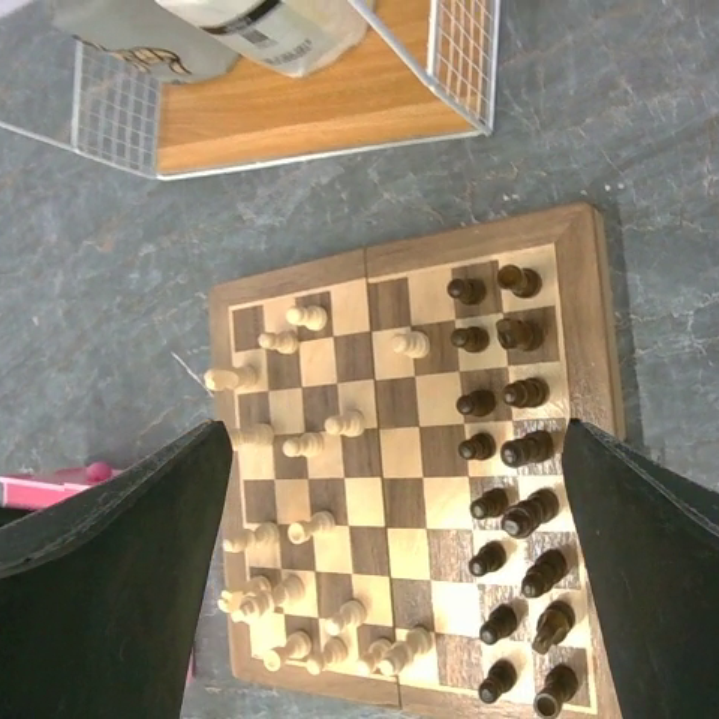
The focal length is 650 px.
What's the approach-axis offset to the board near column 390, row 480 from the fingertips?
Approximately 11.6 cm.
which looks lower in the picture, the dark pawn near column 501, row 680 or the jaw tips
The dark pawn near column 501, row 680 is lower in the picture.
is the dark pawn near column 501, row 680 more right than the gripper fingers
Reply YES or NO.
YES
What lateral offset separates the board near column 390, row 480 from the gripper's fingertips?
Around 0.5 cm to the left.
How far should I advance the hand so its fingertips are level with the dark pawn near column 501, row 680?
0.5 cm or so.
